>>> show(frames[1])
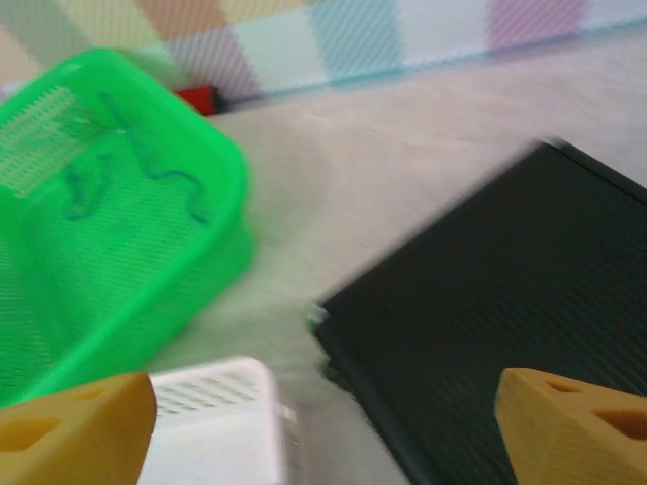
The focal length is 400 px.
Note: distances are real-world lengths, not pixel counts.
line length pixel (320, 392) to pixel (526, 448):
8.4 inches.
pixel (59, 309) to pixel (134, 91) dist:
9.1 inches.
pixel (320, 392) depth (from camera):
11.1 inches.
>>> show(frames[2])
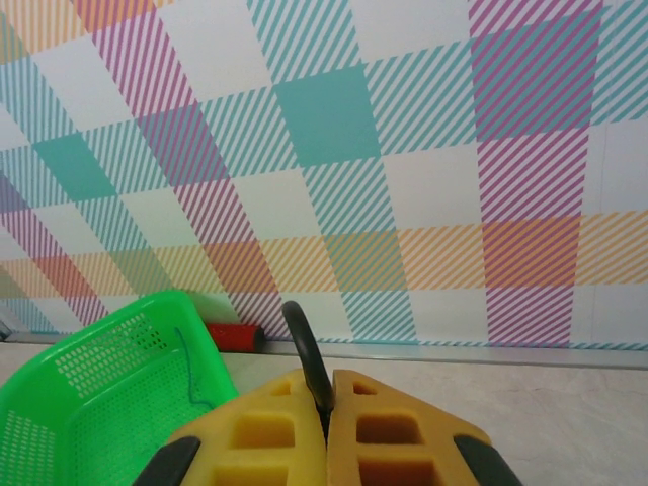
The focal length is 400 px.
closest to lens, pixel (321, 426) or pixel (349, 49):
Pixel (321, 426).
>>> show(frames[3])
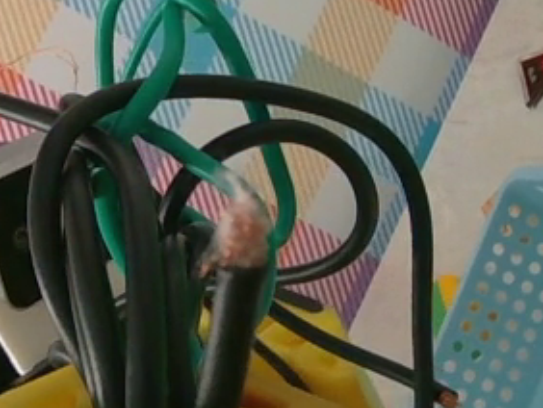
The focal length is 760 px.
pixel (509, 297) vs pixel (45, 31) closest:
Pixel (509, 297).
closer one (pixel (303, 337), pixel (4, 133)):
Pixel (303, 337).
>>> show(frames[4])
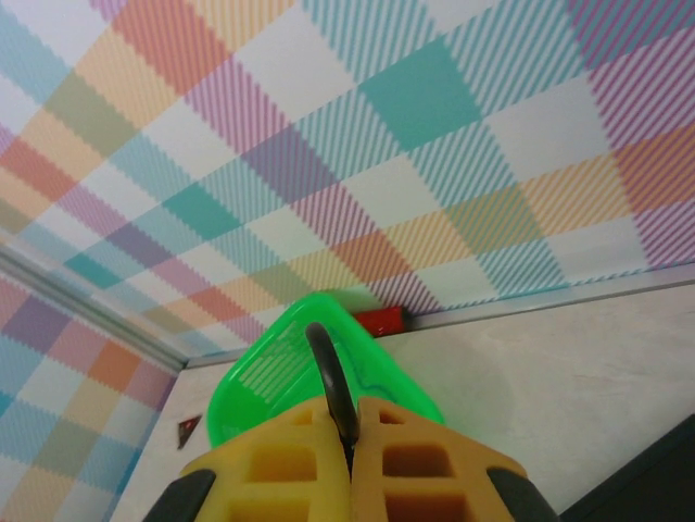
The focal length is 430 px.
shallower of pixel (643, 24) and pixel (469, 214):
Pixel (643, 24).
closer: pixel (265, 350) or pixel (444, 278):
Pixel (444, 278).
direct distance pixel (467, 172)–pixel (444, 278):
7.2 inches.
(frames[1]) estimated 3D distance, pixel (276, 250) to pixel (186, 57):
10.9 inches.
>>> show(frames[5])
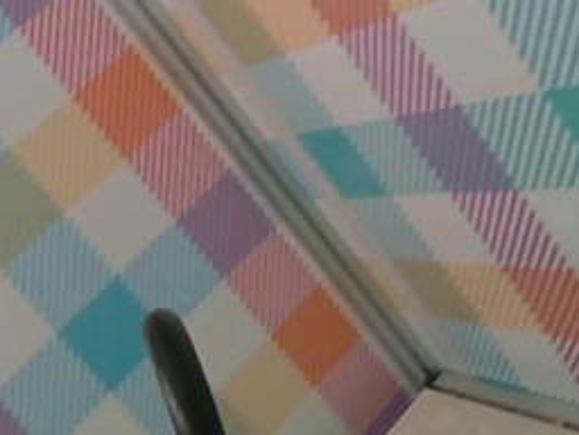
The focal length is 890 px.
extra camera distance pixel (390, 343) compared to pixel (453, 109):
14.7 inches.
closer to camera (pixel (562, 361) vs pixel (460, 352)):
Pixel (562, 361).
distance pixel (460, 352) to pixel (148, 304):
14.1 inches.
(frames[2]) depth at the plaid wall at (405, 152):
15.0 inches.
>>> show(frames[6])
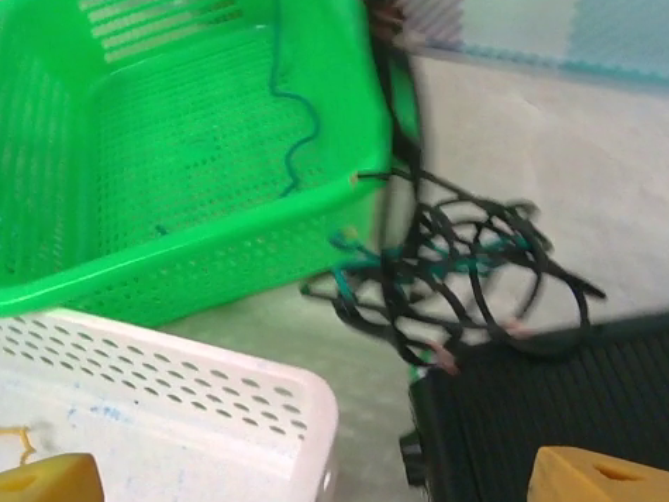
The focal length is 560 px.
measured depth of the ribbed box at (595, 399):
8.0 inches.
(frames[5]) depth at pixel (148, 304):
37.5 inches.
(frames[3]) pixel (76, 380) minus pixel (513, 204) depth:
-19.2 inches.
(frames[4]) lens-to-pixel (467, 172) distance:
17.8 inches.
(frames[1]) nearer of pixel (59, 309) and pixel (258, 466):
Pixel (258, 466).
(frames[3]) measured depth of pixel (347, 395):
7.6 inches.
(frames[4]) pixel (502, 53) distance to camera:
13.9 inches.
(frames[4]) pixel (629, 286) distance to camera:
19.4 inches.
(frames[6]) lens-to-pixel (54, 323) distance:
10.0 inches.
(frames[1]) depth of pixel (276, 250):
14.0 inches.
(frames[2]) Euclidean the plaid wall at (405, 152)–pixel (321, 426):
13.6 inches.
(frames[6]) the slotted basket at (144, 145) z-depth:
17.6 inches.
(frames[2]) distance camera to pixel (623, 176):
13.5 inches.
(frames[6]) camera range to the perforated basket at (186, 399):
10.7 inches.
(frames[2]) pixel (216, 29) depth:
14.1 inches.
